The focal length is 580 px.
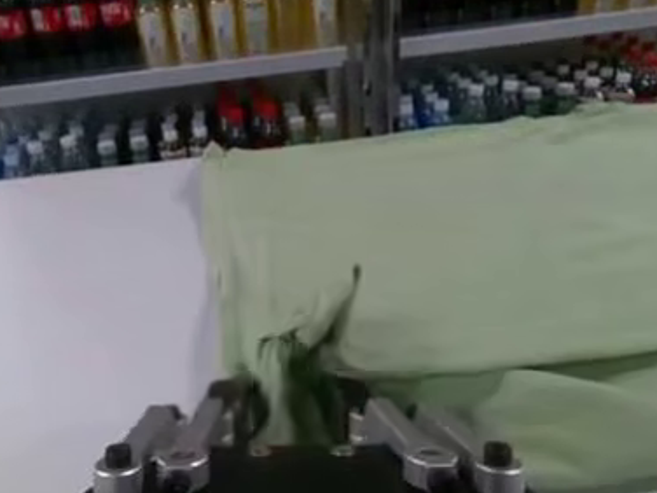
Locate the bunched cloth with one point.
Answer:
[297, 352]

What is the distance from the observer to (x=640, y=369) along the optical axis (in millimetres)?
252

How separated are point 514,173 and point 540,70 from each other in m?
1.216

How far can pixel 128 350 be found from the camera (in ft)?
0.854

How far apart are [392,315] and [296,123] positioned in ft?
3.503

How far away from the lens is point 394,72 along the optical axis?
3.941ft

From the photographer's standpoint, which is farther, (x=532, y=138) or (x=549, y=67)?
(x=549, y=67)

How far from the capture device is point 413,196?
15.46 inches

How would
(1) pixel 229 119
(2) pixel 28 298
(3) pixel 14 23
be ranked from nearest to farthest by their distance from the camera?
1. (2) pixel 28 298
2. (3) pixel 14 23
3. (1) pixel 229 119

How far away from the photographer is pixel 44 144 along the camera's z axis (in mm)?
1202

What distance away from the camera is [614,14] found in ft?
4.305

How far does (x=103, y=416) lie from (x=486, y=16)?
1.294 m

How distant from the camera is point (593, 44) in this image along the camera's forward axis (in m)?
1.597

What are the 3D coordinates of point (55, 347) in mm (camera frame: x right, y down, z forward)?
(-131, 48, 262)

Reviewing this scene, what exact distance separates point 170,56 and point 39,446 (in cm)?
110.4

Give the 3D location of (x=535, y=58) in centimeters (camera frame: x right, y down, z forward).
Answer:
(53.5, -49.1, 159.5)

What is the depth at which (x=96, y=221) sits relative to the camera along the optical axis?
380 millimetres
